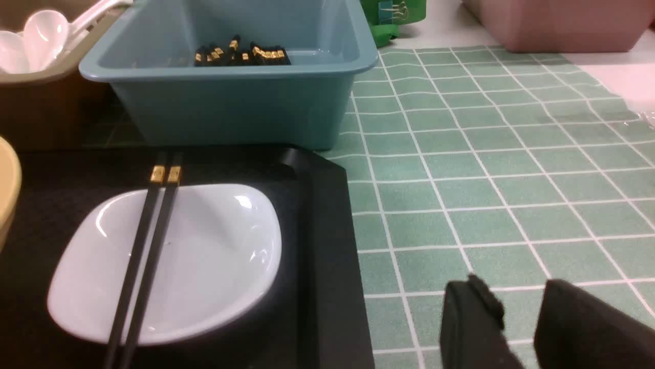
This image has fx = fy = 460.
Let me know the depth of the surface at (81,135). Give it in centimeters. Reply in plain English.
It's about 42.3 centimeters away.

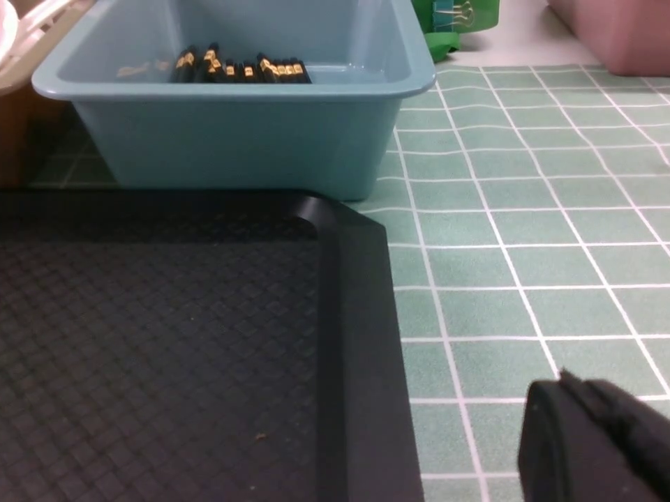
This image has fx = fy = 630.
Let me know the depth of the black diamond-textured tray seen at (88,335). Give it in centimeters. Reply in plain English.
It's about 31.7 centimeters away.

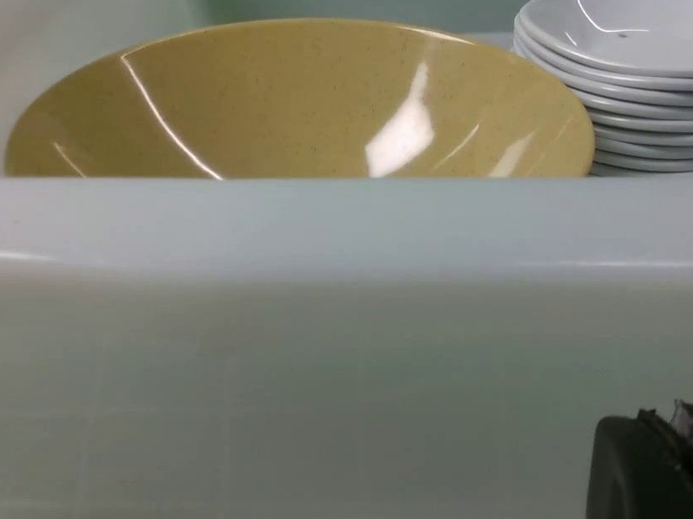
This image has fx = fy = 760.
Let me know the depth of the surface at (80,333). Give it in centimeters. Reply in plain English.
It's about 14.8 centimeters away.

